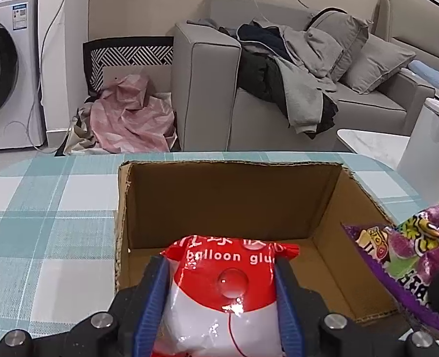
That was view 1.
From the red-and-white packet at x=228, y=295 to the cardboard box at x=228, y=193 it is 8.1 in.
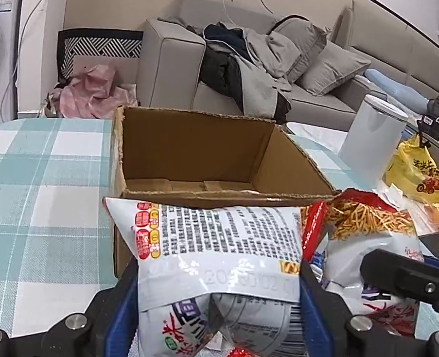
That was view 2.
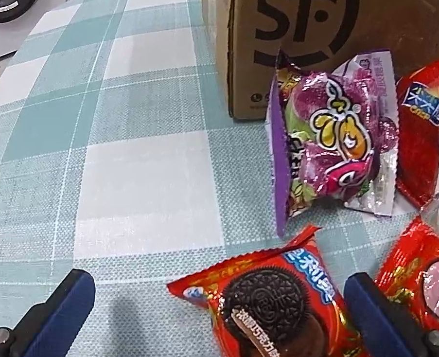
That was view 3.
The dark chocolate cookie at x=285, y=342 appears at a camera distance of 4.1 in.
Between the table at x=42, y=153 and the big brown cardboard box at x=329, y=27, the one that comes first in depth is the big brown cardboard box.
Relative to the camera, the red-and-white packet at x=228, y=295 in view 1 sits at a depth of 4.1 in.
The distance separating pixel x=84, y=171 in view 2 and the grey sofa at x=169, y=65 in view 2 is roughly 44.9 in.
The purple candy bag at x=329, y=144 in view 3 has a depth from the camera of 6.2 in.
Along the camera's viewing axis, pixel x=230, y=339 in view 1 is 3.6 in out.
